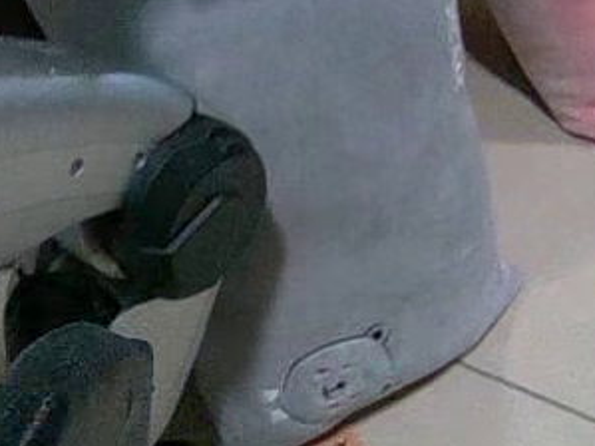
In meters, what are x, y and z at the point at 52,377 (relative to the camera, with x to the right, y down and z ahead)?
(-0.023, 0.015, 0.080)

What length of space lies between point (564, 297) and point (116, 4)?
0.416 metres

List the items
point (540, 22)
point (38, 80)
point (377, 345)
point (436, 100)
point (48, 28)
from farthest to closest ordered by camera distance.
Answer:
1. point (540, 22)
2. point (377, 345)
3. point (436, 100)
4. point (48, 28)
5. point (38, 80)

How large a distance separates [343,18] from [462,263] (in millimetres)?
208

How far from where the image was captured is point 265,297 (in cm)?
48.4

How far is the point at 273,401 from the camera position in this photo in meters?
0.545

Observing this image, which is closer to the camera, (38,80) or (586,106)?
(38,80)

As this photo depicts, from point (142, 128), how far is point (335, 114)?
11.0 centimetres

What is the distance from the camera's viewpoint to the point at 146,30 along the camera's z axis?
37.0 centimetres

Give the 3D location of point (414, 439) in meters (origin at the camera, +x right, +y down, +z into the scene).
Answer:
(0.085, 0.156, 0.572)

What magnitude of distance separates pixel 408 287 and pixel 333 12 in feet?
0.653

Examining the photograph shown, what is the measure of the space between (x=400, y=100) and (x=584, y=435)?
0.294 meters

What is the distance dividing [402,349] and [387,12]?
0.246 m

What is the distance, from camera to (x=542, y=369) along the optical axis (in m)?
0.592

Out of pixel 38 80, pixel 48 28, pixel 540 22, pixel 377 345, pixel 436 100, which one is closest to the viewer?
pixel 38 80

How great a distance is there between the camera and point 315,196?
17.33 inches

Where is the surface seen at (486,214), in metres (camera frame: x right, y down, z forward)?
(0.126, -0.006, 0.532)

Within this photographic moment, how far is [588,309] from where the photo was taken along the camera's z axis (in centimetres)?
61.7

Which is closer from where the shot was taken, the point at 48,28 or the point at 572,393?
the point at 48,28

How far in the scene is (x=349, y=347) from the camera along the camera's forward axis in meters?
0.529

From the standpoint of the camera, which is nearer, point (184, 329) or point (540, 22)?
point (184, 329)

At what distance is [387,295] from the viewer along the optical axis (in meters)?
0.513

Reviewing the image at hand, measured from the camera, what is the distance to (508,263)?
2.068 ft
